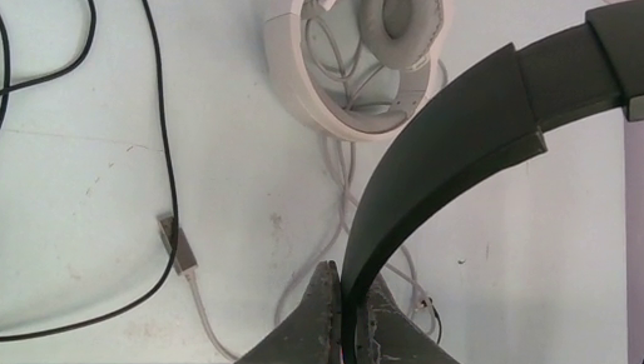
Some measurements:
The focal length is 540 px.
[INFO] pixel [271, 15] rearward offset from pixel [520, 156]: 38.3 centimeters.
[INFO] depth order pixel [337, 11] vs pixel [395, 337] - farther: Pixel [337, 11].
[INFO] far object pixel [543, 63] vs pixel [402, 308]: Pixel [402, 308].
[INFO] pixel [263, 273] depth from viewpoint: 47.9 centimeters.
[INFO] pixel [520, 156] → pixel [263, 273] length: 41.6 centimeters.
[INFO] Distance (pixel [402, 308], pixel [543, 63]): 49.8 centimeters.
